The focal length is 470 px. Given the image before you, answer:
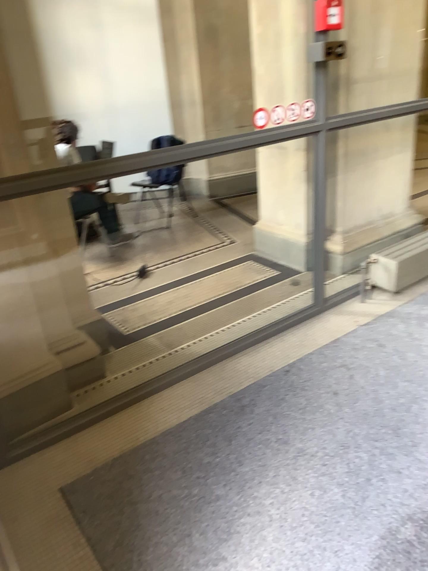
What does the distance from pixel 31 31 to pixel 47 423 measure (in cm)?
182

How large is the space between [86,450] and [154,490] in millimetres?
410

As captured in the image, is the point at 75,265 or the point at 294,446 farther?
the point at 75,265

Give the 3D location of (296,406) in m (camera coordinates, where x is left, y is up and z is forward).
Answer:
(-0.38, -0.58, 2.23)

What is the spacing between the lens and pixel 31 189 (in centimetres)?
176

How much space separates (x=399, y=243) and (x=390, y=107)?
3.09ft

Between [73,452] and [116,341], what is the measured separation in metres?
0.96

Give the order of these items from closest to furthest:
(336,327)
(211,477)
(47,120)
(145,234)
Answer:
(211,477)
(47,120)
(336,327)
(145,234)

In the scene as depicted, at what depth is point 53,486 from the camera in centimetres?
192

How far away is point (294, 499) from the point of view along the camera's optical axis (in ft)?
5.74

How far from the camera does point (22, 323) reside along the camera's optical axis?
2158 mm

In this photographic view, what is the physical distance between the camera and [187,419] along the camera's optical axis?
2217 mm

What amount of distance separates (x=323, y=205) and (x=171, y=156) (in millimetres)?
1099

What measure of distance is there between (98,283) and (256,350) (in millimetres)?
1624

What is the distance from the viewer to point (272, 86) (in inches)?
133

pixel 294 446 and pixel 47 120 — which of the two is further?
pixel 47 120

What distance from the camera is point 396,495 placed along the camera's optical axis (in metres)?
1.73

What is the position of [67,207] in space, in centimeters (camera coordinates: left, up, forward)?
(81, 42, 257)

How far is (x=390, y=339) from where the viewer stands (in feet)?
8.76

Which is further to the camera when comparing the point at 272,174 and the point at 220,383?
the point at 272,174

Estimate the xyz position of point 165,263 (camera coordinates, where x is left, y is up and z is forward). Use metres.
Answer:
(0.43, 0.18, 4.08)

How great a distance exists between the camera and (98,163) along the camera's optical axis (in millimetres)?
1919

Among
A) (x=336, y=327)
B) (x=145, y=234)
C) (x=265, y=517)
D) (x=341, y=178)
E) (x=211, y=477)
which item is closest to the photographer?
(x=265, y=517)
